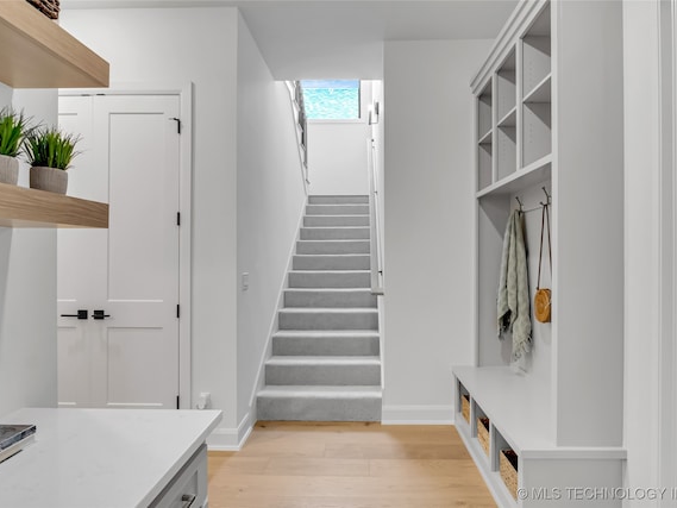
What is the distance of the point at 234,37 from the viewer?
3.08 m

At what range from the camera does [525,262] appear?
289 centimetres

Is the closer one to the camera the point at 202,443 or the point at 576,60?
the point at 202,443

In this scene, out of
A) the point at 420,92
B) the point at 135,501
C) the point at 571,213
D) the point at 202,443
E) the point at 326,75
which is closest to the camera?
the point at 135,501

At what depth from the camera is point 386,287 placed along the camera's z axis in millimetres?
3516

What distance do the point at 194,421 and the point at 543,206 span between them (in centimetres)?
214

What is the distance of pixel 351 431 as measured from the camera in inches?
129

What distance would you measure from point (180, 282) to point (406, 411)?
1.78 meters

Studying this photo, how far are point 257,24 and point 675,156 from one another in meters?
2.70

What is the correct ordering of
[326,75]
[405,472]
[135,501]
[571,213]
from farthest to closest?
[326,75], [405,472], [571,213], [135,501]

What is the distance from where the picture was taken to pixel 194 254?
10.1 ft

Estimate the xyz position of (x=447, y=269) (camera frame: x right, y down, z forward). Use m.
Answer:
(0.79, 0.11, 3.50)

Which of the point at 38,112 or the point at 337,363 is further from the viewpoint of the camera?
the point at 337,363

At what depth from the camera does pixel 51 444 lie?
47.0 inches

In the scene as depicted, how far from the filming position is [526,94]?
2.42 metres

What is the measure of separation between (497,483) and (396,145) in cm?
226

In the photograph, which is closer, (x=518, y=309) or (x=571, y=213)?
(x=571, y=213)

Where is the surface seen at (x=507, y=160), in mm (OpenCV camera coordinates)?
(1004, -558, 2875)

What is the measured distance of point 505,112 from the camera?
9.43 feet

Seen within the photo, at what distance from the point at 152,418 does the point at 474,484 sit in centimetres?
186

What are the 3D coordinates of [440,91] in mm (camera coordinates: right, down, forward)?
(741, -1179, 3516)

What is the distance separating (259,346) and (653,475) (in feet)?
8.69

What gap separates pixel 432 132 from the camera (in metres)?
3.52
